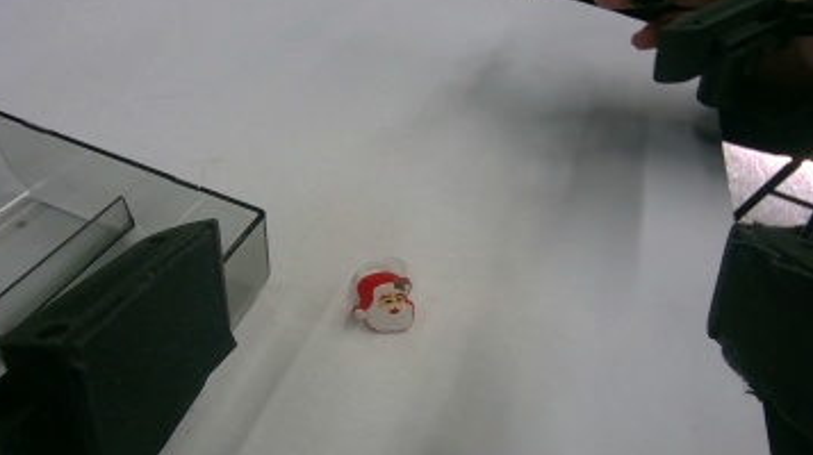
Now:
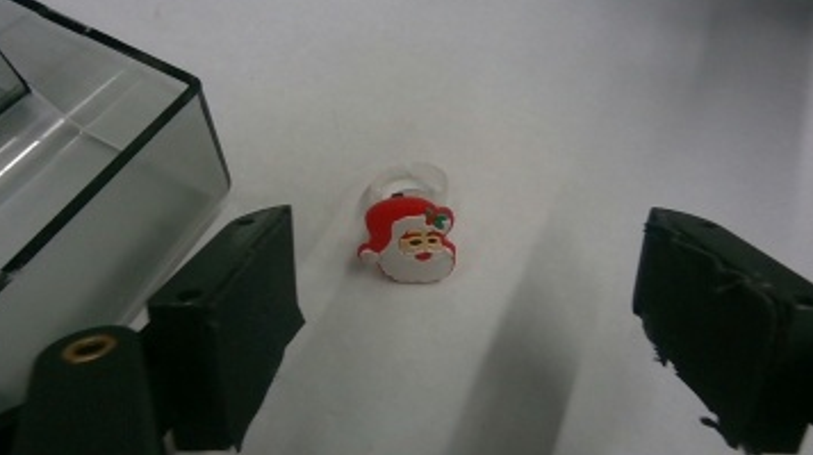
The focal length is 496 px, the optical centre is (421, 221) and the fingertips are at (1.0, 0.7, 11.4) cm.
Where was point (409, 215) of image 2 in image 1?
[383, 283]
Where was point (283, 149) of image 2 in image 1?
[296, 254]
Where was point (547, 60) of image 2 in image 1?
[467, 186]
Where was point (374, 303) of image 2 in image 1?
[363, 347]
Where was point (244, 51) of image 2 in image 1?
[265, 195]
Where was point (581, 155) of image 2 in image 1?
[495, 246]
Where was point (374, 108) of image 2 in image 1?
[355, 224]
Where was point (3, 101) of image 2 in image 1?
[112, 235]
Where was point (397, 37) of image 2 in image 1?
[366, 178]
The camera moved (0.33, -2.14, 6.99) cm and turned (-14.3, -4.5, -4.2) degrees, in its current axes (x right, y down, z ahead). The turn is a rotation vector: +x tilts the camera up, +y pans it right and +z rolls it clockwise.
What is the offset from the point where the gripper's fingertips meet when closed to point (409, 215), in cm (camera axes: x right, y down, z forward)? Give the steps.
Match in image 1: (383, 283)
Lens distortion: small
Corrected for the turn = (383, 283) rotated by (14.3, 4.5, 4.2) degrees = (422, 157)
Parallax in y = 157 - 215 = -58 px
Pixels from centre = 157 - 221 = -64 px
Depth = (focal length * move down - pixels from centre * move ahead) / parallax = (496 * (-2.14) - (-64) * 6.99) / (-58) = (-1061.44 - (-447.36)) / (-58) = -614.08 / (-58) = 10.6 cm
Right of the camera = (x - centre x) * depth / focal length = (409 - 421) * 10.6 / 496 = -0.3 cm
Down from the camera = (y - centre y) * depth / focal length = (215 - 221) * 10.6 / 496 = -0.1 cm
From the fingertips = (right, down, depth) - fingertips = (-0.3, -0.1, 10.6) - (1.0, 0.7, 11.4) = (-1.3, -0.8, -0.8) cm
Between the fingers? maybe
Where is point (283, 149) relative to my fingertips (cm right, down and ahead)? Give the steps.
Match in image 1: (296, 254)
Lens distortion: small
Corrected for the turn = (296, 254) rotated by (14.3, 4.5, 4.2) degrees = (338, 122)
Parallax in x = 338 - 283 = 55 px
Pixels from centre = 338 - 421 = -83 px
Depth = (focal length * move right - pixels from centre * move ahead) / parallax = (496 * 0.33 - (-83) * 6.99) / 55 = (163.68 - (-580.17)) / 55 = 743.85 / 55 = 13.5 cm
Right of the camera = (x - centre x) * depth / focal length = (283 - 421) * 13.5 / 496 = -3.8 cm
Down from the camera = (y - centre y) * depth / focal length = (149 - 221) * 13.5 / 496 = -2.0 cm
From the fingertips = (right, down, depth) - fingertips = (-3.8, -2.0, 13.5) - (1.0, 0.7, 11.4) = (-4.8, -2.7, 2.1) cm
Between the fingers? no
